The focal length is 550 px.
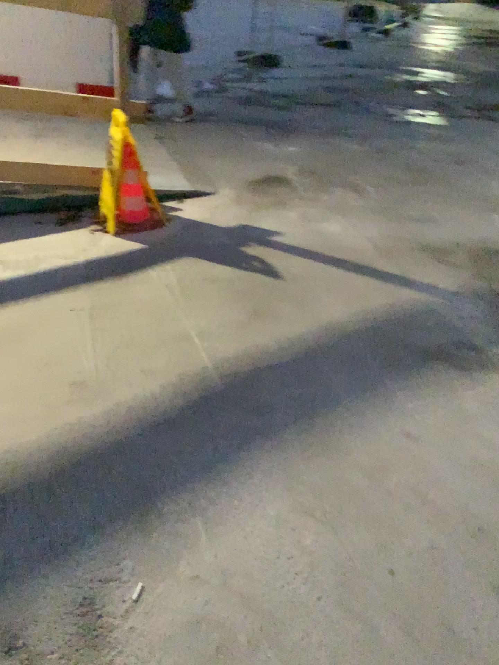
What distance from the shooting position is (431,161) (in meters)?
4.69

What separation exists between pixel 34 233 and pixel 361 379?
209 cm

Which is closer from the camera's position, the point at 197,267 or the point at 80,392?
the point at 80,392

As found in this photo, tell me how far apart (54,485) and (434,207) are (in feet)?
10.2

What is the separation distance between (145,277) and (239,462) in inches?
51.6

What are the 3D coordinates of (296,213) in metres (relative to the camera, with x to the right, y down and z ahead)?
(0.31, -0.73, 3.56)

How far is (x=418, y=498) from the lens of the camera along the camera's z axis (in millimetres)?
1671

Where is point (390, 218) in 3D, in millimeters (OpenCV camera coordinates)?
(922, -699, 3578)

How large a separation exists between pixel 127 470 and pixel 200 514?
30 cm

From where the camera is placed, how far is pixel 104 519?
5.20 feet

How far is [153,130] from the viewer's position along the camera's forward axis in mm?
4973

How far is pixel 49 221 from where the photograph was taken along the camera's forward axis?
10.8 ft

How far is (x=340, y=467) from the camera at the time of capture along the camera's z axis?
176 cm

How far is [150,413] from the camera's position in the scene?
6.42ft

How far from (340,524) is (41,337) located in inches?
57.5

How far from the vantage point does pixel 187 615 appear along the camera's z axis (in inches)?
53.3

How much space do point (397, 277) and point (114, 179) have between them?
1662 mm

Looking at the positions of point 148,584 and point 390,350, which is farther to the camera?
point 390,350

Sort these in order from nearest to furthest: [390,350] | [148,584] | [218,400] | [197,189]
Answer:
[148,584], [218,400], [390,350], [197,189]

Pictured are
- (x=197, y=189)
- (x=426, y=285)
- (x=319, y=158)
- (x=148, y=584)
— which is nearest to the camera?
(x=148, y=584)

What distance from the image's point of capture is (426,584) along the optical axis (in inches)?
56.7

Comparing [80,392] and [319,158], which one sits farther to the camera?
[319,158]

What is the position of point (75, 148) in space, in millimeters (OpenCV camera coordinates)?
(-1284, -1315, 4070)
